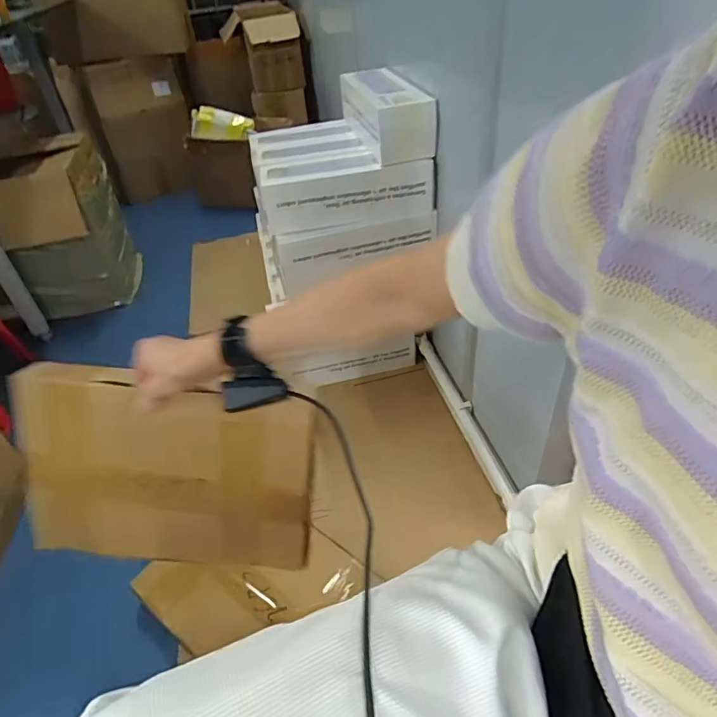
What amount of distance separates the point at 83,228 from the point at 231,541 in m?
1.146

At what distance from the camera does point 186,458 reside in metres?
0.617

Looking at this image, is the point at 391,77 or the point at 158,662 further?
the point at 391,77

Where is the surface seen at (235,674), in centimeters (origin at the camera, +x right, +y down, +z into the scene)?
(-7.7, 19.7, 31.1)

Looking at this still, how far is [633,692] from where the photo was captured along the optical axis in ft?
0.862

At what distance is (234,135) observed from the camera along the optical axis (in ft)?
6.697

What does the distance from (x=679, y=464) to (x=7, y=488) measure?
3.572 ft

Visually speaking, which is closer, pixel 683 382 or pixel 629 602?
pixel 683 382

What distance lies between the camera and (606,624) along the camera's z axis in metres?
0.275

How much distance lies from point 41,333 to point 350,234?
107.0 centimetres

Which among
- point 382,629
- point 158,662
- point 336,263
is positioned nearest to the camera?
point 382,629

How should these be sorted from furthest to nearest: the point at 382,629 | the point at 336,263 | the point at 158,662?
the point at 336,263, the point at 158,662, the point at 382,629

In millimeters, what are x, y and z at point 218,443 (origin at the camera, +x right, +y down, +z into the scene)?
(-174, 105, 617)

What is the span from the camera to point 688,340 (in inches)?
7.99

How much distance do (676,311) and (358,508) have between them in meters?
0.832

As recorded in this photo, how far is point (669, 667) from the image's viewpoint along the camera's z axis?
26.2cm

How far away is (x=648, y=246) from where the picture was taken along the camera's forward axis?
200 millimetres

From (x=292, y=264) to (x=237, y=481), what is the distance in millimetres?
509

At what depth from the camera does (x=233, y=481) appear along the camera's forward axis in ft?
2.076

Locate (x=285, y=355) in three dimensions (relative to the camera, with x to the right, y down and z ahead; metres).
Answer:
(-0.076, -0.003, 0.515)

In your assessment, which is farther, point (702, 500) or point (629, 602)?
point (629, 602)

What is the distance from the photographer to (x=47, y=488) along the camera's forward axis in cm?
61.1

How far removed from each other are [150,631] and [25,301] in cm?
109.2
